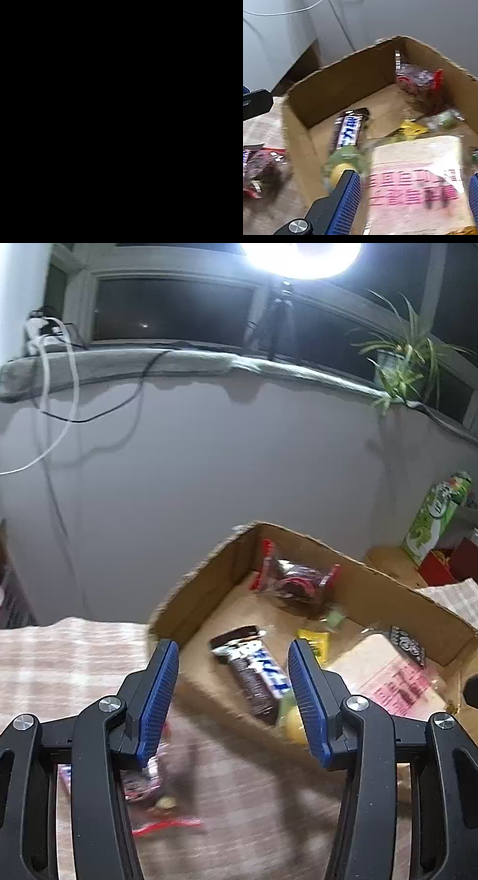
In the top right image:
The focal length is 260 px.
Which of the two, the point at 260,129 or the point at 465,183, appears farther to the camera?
the point at 260,129

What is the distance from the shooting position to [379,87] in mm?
333

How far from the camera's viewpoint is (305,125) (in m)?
0.317

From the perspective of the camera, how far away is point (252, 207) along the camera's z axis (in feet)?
0.895

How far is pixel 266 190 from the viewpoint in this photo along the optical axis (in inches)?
10.48

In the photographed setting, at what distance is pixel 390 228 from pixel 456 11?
554 mm

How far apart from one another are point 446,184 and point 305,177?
0.379ft

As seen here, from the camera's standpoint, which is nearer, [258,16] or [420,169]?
[420,169]

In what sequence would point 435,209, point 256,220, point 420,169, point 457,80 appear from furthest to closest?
point 256,220 → point 457,80 → point 420,169 → point 435,209

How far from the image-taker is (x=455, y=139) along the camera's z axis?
0.210m

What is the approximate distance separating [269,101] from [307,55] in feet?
2.265

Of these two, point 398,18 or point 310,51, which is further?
point 310,51

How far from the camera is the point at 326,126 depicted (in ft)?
1.028

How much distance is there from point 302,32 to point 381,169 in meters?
0.660

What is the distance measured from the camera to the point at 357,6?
2.179ft

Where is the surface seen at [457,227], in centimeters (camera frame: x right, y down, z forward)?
(6.1, 7.4, 15.0)

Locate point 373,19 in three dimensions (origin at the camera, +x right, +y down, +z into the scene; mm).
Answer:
(28, -271, 673)

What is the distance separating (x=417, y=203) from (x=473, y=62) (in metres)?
0.573

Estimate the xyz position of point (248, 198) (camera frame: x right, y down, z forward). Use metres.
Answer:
(-0.141, 0.097, 0.284)

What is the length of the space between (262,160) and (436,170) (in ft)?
0.634

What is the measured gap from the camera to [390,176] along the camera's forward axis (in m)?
0.193

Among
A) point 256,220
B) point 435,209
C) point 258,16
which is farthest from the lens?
point 258,16

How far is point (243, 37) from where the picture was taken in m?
0.569
